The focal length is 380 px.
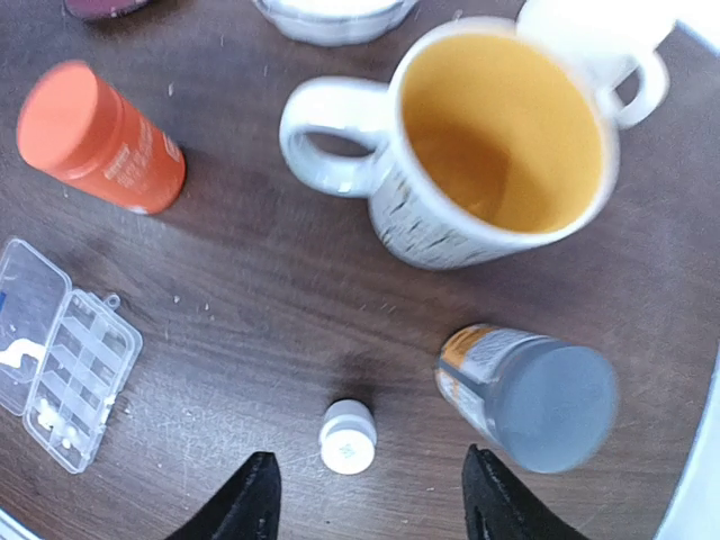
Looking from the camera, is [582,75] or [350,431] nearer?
[350,431]

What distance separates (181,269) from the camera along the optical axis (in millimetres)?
226

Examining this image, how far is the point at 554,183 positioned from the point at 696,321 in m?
0.236

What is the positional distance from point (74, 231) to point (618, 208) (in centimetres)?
40.7

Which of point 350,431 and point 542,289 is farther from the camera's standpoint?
point 542,289

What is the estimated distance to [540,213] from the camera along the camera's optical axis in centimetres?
16.3

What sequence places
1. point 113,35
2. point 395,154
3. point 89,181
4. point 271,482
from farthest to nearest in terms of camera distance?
point 113,35 > point 89,181 > point 395,154 > point 271,482

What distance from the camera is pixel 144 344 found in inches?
8.66

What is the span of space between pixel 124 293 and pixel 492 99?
0.251 metres

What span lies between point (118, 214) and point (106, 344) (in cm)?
9.0

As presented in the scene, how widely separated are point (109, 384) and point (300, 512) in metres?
0.155

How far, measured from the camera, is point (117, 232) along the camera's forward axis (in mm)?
225

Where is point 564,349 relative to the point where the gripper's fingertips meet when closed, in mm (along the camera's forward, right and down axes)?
(33, 71, -24)

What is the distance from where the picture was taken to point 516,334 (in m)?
0.165

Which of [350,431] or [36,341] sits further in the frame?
[36,341]

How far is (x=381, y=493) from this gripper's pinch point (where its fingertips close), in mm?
160

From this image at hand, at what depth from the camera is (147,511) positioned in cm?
20.9

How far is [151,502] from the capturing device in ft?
0.690

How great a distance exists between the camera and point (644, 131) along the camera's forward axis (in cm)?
25.3

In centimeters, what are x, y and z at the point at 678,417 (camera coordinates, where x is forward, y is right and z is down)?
(23.6, 27.4, 13.2)

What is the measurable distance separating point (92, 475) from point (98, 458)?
1.9 cm

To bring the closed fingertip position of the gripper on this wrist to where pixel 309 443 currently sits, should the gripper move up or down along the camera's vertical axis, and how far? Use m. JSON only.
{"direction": "down", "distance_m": 0.057}

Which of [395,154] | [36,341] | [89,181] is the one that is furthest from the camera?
[36,341]

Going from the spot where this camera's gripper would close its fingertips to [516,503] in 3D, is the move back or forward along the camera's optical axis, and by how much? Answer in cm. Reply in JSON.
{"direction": "back", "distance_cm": 2.9}

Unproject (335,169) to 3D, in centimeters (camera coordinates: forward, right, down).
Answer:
(20.1, -1.6, -5.3)

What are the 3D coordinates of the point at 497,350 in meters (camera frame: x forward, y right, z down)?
(0.156, 0.057, 0.036)

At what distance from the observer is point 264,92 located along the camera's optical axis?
23.8cm
